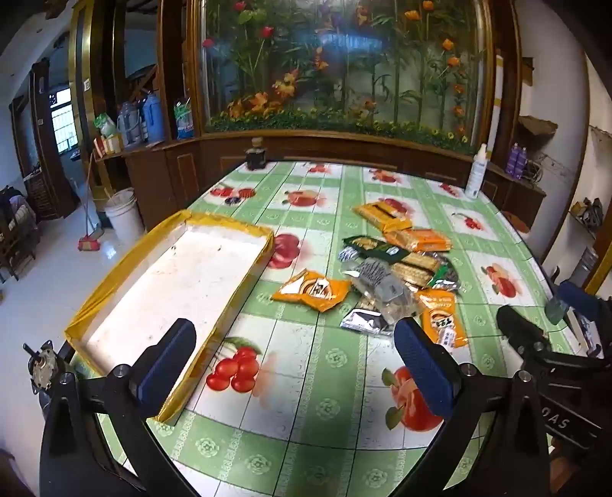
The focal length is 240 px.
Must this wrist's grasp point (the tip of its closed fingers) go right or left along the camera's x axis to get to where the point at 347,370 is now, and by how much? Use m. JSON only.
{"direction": "right", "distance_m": 0.054}

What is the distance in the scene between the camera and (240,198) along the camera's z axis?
0.50m

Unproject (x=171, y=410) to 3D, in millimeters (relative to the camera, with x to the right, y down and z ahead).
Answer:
(-108, 141, 152)

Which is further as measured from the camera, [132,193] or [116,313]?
[132,193]

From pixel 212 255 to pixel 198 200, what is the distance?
19.3 cm

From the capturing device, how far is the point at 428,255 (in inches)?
11.99

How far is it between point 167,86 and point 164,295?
5.032 feet

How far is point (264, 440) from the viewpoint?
0.515ft

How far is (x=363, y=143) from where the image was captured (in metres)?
1.17

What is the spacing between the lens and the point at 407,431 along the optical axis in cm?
15.3

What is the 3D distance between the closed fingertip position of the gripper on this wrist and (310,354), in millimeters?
125

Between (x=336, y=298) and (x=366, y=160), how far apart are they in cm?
117.4

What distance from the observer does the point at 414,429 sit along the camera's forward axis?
6.01 inches

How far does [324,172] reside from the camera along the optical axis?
631mm

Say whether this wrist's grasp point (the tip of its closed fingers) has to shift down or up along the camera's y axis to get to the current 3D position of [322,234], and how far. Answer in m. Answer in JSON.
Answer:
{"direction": "up", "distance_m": 0.063}

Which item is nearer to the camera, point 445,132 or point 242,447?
point 242,447

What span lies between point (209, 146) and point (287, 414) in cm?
149.7

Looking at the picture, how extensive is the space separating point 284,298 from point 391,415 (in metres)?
0.18

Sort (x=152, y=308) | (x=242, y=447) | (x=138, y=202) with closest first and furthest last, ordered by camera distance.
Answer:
1. (x=242, y=447)
2. (x=152, y=308)
3. (x=138, y=202)

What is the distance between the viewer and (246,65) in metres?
1.04

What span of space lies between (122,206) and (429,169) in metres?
2.15

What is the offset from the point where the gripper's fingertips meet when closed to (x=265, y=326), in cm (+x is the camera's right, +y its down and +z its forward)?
(-3.3, 5.2, 12.8)

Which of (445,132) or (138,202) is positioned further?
(138,202)

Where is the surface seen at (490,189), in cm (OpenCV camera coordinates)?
(122.3, -38.3, 104.9)

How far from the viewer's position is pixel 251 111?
3.942 feet

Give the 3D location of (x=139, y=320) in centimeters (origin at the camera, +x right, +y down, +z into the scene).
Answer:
(-20.1, 9.1, 25.0)

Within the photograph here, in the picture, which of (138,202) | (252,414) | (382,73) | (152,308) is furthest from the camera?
(138,202)
